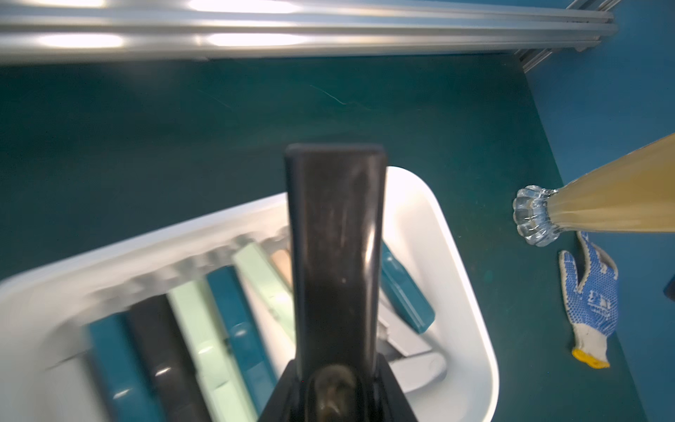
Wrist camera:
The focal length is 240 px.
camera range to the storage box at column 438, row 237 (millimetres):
231
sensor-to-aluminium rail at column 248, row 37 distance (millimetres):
189
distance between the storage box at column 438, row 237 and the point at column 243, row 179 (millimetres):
206
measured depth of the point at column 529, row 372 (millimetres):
327
